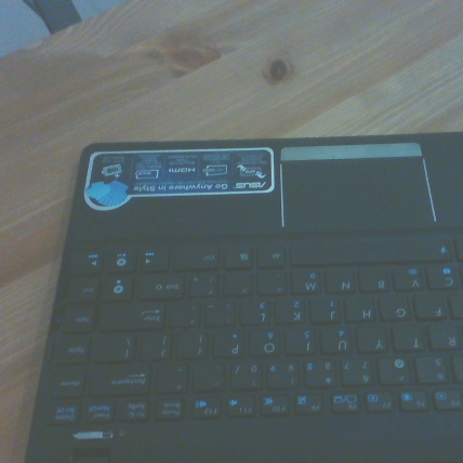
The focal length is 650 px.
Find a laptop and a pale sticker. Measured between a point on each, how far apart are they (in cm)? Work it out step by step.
Laptop: at (331, 323), depth ≈ 32.8 cm
Pale sticker: at (180, 180), depth ≈ 37.3 cm
Offset in the image plane ≈ 11.4 cm
Depth offset = 37.3 - 32.8 = 4.5 cm
Distance = sqrt(offset in the image plane^2 + depth offset^2) = sqrt(11.4^2 + 4.5^2) = 12.3 cm
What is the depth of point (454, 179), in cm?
37.4
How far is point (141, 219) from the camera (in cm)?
35.9
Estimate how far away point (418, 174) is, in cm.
37.5
